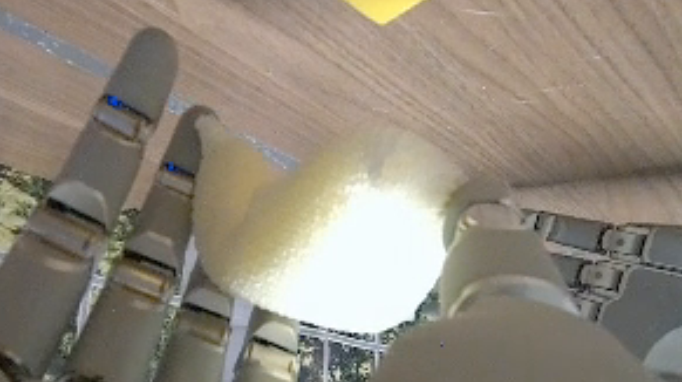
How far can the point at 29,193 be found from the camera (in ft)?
1.572

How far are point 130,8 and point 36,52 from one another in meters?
0.083

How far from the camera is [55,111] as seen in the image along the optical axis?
346mm

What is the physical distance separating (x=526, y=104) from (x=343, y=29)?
0.346ft

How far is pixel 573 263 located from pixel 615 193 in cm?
6.4

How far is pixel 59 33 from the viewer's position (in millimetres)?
261

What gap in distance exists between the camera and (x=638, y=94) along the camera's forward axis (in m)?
0.278

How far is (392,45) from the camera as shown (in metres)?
0.254

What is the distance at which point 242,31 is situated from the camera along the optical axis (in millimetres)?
250

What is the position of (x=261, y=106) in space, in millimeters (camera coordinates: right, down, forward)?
(-49, -44, 315)

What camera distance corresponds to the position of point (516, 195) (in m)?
0.411

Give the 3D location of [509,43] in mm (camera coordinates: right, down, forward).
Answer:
(67, -54, 248)

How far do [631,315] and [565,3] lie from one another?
0.607ft

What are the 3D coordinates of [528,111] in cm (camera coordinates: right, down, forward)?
(9.2, -3.4, 29.8)

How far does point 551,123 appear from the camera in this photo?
1.013 feet

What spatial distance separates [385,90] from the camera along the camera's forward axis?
288 millimetres
